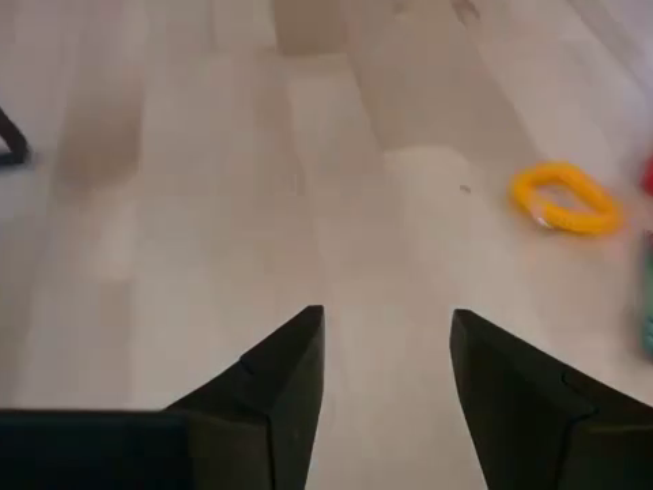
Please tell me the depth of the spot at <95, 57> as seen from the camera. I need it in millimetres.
370
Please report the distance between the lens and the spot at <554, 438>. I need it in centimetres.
6.1
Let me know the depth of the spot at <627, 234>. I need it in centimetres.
25.2
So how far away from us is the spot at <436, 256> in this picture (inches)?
9.5
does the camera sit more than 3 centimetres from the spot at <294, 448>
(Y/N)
Y.
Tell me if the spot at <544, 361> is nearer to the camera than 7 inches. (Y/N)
Y.
